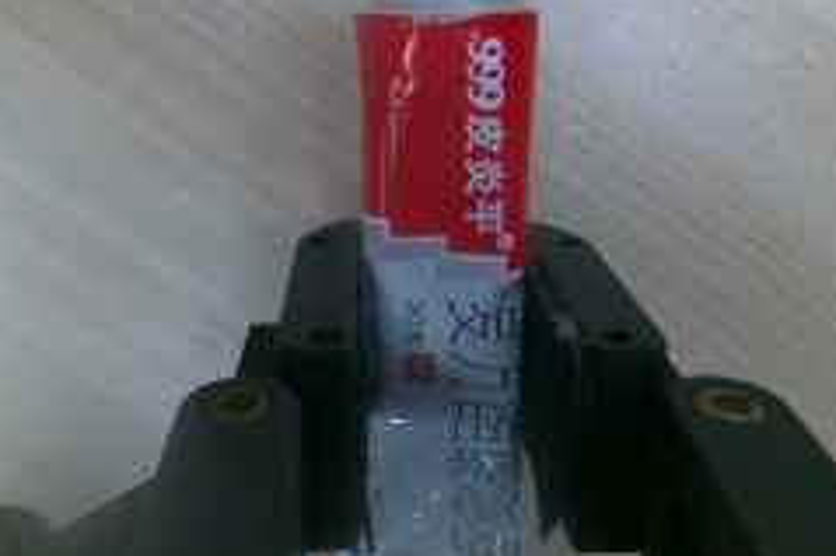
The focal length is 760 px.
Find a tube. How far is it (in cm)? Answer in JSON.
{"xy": [445, 36], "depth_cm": 7.2}
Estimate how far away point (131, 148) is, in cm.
10.5
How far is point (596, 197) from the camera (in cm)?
10.5
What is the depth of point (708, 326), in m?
0.109
